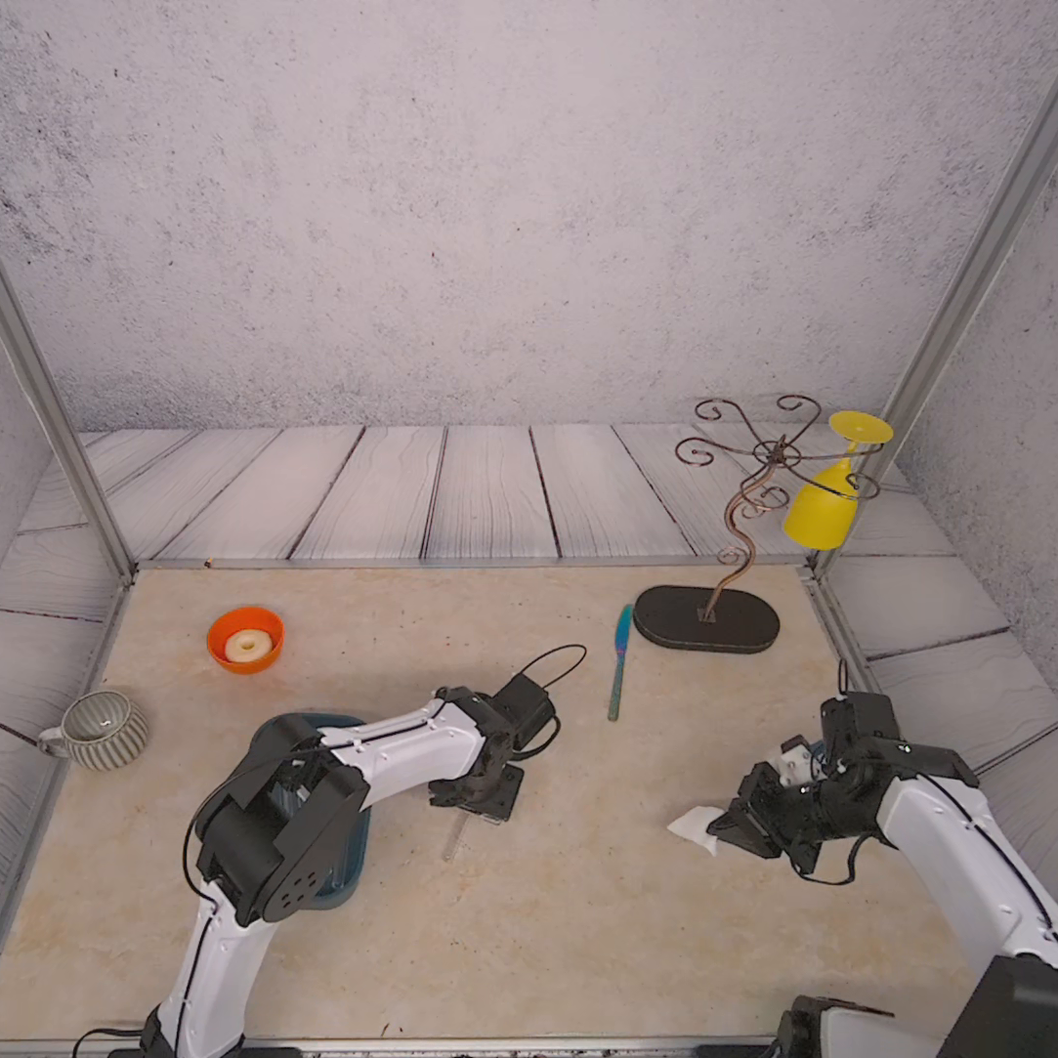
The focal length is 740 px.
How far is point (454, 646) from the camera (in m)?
1.124
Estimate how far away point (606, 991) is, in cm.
81.1
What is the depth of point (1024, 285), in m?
0.839
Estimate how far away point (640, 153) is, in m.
0.818
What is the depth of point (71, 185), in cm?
83.7
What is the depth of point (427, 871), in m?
0.902
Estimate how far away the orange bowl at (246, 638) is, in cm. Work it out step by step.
Real size ≈ 11.6 cm
Edge pixels: (211, 621), (280, 656)
Size in the image = √((280 − 211)² + (656 − 621)²) = 77 px
Distance = focal length × real size ÷ size in the image = 740 × 11.6 ÷ 77 = 111.5 cm
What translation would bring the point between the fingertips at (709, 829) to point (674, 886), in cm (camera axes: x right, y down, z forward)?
-2.1, 8.4, 5.8
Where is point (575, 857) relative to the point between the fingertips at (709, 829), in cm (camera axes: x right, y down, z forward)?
-13.4, 5.7, 8.0
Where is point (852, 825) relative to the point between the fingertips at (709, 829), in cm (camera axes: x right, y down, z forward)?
7.3, -4.8, -15.3
